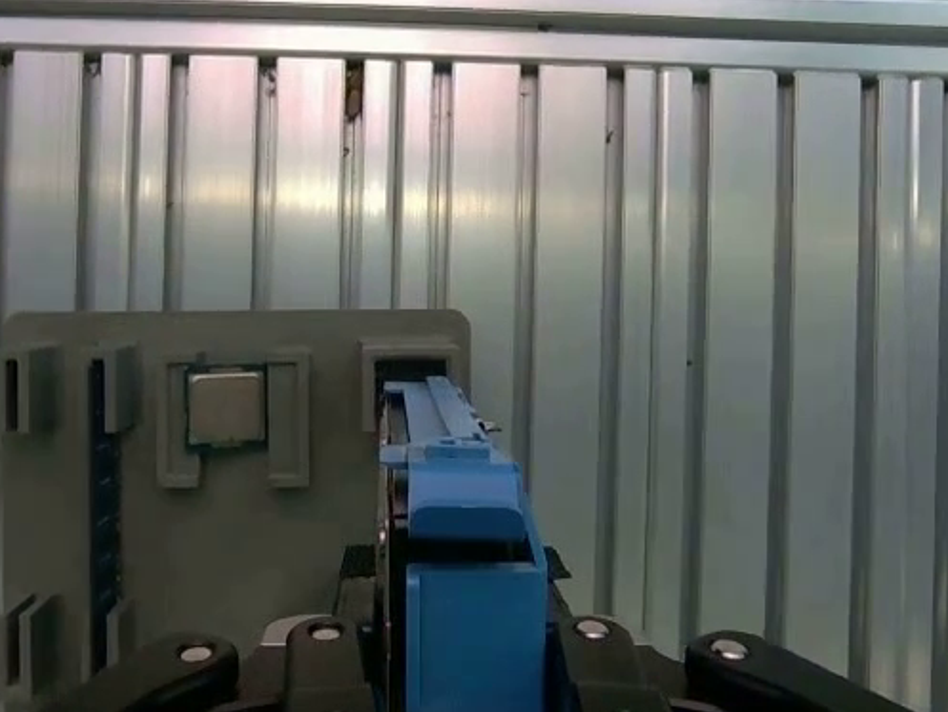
* **the square chip span across (centimeters):** 3.2
* **closer to viewer the disk vs the tray:** disk
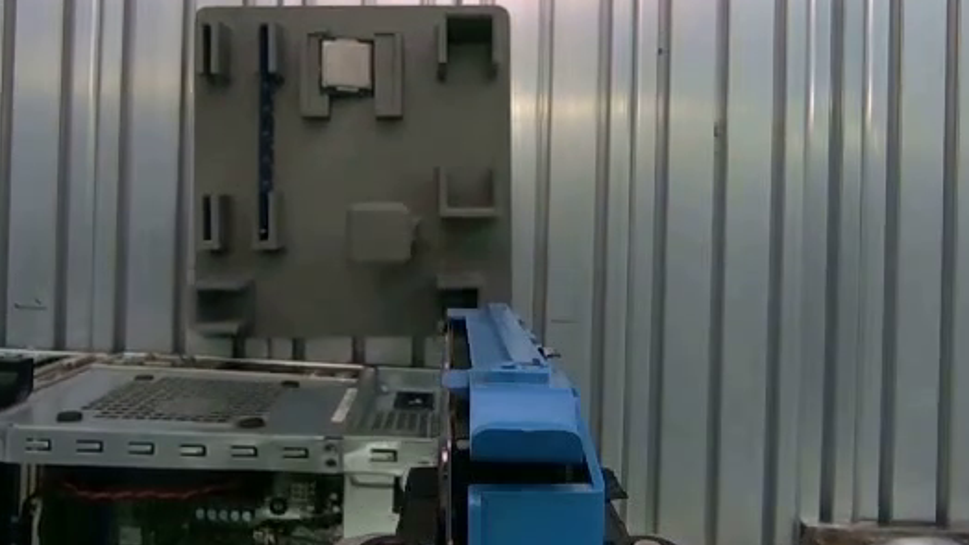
* **the grey tray span across (centimeters):** 20.7
* **closer to viewer the disk vs the slatted counter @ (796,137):** disk
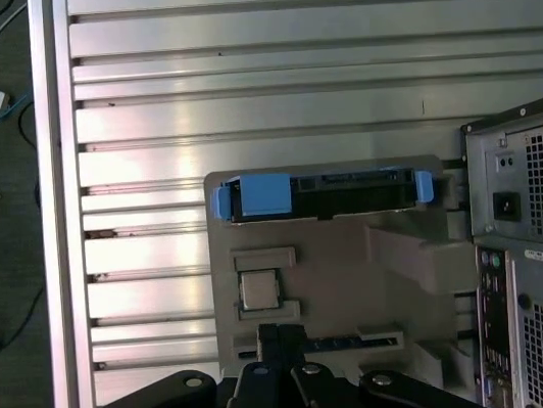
* **the square silver chip span across (centimeters):** 3.5
